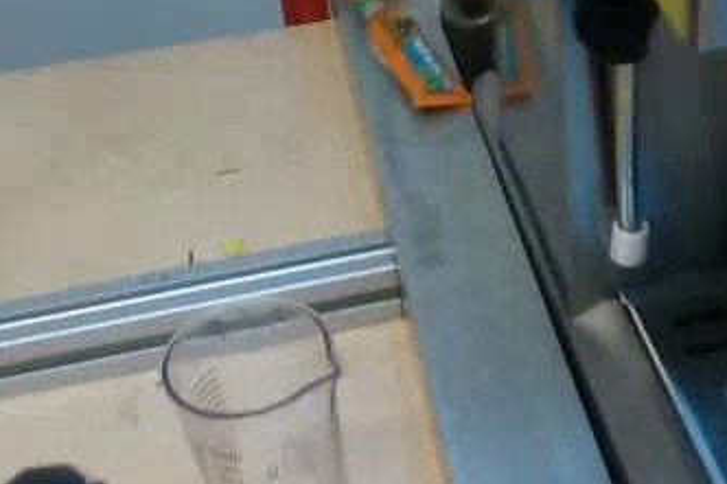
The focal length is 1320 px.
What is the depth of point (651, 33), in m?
0.43
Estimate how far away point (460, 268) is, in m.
0.52
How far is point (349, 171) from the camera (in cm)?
66.5
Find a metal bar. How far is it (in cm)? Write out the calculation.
Position in the image: (90, 331)
Edges: (45, 299), (62, 383)
Size in the image = √((62 − 45)² + (383 − 299)²) = 86 px
True size ≈ 3.6 cm
Depth = focal length × true size / size in the image = 1320 × 3.6 / 86 = 55.3 cm
